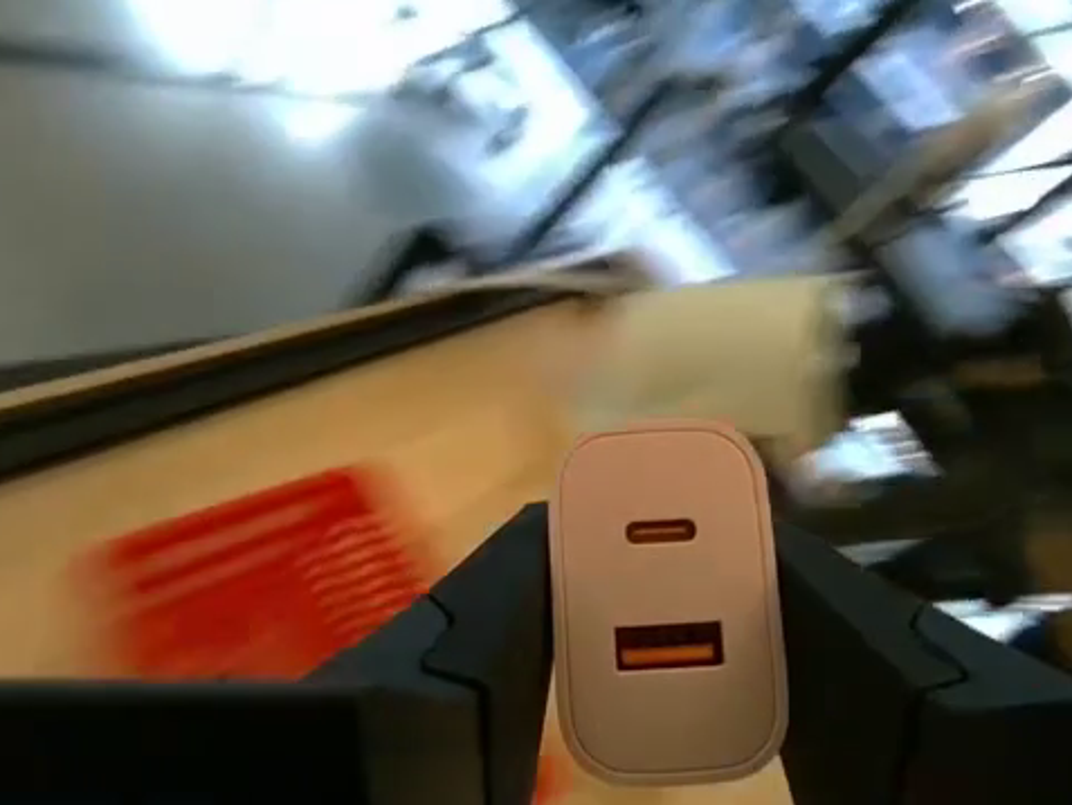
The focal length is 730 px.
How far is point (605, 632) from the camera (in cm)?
8.3
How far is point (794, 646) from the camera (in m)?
0.083
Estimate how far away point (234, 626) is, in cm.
28.9
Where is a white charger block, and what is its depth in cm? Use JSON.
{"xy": [668, 597], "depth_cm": 8.4}
